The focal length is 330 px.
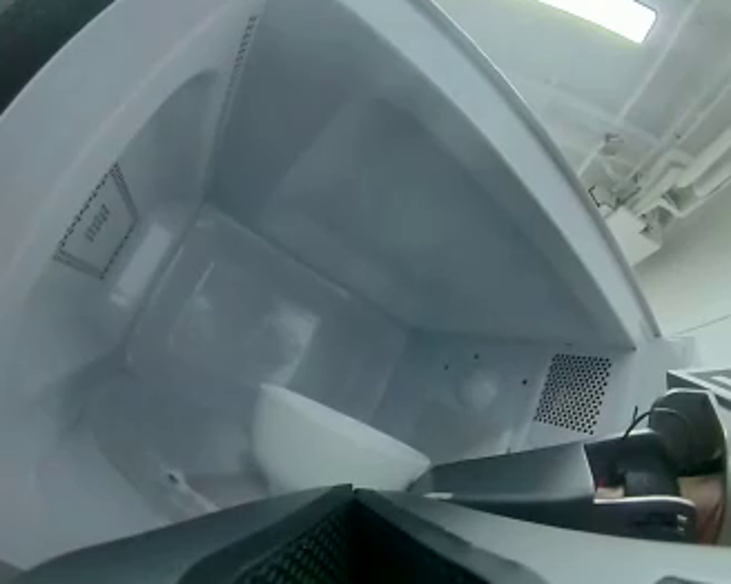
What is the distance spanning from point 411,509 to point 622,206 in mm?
3046

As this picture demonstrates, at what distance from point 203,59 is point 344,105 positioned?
0.058 metres

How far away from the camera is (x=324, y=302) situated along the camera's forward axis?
365mm

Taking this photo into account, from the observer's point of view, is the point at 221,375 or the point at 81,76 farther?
the point at 221,375

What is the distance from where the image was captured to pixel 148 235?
0.786 feet

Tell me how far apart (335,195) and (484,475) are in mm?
170

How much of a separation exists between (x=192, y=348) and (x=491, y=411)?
0.277 meters

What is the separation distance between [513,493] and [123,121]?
159 millimetres

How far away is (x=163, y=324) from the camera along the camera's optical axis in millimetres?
286

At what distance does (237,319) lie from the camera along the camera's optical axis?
0.324 metres

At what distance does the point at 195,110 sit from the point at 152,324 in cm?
22.2

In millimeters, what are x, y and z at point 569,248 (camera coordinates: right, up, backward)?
(96, 21, -146)

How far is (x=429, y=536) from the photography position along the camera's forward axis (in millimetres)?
68

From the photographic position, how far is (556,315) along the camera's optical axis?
0.203 m

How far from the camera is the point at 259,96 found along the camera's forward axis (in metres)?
0.140

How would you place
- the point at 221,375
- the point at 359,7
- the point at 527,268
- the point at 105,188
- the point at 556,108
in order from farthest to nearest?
the point at 556,108, the point at 221,375, the point at 527,268, the point at 105,188, the point at 359,7

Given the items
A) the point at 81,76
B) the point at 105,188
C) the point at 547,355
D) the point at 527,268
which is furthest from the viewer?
the point at 547,355

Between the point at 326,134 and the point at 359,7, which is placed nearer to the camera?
the point at 359,7

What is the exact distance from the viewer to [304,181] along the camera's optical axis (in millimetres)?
205

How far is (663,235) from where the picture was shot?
2226mm

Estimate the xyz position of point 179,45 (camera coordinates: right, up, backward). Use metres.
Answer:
(-0.048, 0.065, -0.071)

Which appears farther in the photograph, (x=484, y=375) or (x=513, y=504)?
(x=484, y=375)

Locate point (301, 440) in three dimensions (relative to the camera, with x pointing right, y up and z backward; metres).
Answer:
(-0.028, -0.065, -0.138)
